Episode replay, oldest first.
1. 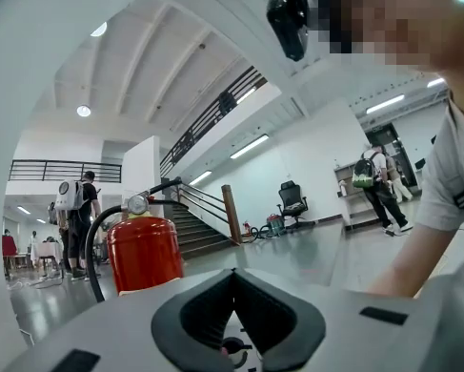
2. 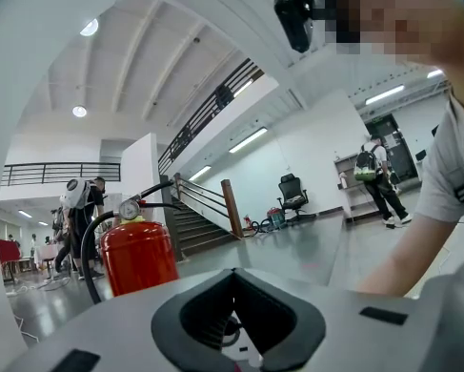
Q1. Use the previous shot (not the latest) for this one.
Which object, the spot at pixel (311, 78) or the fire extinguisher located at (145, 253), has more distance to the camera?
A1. the spot at pixel (311, 78)

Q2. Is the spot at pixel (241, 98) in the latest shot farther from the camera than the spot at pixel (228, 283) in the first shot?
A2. yes

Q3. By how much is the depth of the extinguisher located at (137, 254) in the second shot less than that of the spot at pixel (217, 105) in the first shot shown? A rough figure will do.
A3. 3.5 m

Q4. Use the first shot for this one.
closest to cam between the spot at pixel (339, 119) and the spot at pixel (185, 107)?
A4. the spot at pixel (339, 119)

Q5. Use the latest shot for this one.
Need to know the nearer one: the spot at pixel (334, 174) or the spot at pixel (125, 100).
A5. the spot at pixel (334, 174)

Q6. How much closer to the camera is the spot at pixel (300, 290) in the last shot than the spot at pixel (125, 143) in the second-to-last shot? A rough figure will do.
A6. 4.9 m

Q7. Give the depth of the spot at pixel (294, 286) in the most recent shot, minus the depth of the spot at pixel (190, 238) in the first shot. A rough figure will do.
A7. -2.4 m

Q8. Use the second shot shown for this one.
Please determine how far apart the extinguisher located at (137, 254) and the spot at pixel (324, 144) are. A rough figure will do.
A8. 3.6 m

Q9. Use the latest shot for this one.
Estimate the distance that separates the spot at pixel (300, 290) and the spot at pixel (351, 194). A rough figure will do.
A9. 3.4 m

